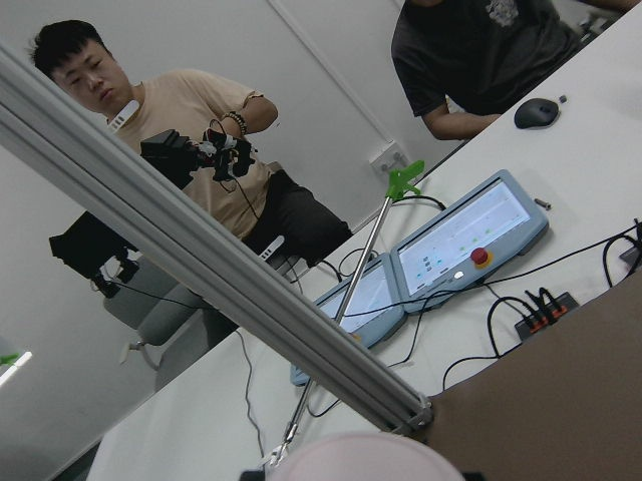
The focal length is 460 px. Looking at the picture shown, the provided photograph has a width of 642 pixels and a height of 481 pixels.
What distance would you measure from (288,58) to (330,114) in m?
0.33

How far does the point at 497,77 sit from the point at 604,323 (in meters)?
1.06

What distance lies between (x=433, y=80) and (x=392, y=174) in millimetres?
506

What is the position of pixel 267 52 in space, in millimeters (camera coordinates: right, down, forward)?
(-254, -866, 2151)

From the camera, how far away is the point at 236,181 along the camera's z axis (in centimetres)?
152.7

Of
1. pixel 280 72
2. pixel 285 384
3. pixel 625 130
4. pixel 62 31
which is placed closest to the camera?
pixel 625 130

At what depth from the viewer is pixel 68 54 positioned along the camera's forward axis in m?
1.24

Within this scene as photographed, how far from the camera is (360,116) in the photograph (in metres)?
2.34

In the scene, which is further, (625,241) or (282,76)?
(282,76)

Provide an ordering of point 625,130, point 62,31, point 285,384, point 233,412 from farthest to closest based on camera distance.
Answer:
point 62,31, point 233,412, point 285,384, point 625,130

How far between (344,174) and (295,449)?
5.798 ft

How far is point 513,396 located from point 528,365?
0.137 ft

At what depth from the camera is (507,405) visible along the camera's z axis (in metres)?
0.54

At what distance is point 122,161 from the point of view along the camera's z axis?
0.39 m

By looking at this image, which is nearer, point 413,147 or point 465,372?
point 465,372

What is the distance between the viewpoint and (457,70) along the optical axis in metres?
1.41

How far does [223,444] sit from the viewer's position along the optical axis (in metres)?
1.06

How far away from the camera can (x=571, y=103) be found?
97.9cm

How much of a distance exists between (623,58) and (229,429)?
3.872 ft

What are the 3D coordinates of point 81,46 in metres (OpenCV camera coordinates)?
(-0.651, -0.522, 1.252)

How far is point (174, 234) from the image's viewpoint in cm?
43.0

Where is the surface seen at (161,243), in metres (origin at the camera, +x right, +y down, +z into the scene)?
(-0.149, 0.004, 0.430)

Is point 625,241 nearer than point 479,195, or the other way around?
point 625,241
